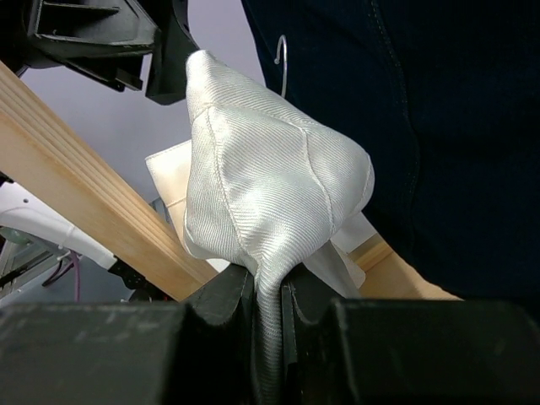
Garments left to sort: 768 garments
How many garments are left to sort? There are 768 garments left to sort.
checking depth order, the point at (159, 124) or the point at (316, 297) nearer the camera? point at (316, 297)
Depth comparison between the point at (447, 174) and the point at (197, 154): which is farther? point at (447, 174)
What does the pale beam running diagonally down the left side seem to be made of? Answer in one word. Wood
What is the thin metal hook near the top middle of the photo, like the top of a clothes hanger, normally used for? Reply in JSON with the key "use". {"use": "hanging something up"}
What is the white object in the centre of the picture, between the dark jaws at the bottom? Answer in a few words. A piece of white fabric
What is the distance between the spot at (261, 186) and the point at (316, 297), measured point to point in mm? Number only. 43
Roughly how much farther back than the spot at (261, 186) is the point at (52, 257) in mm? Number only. 785
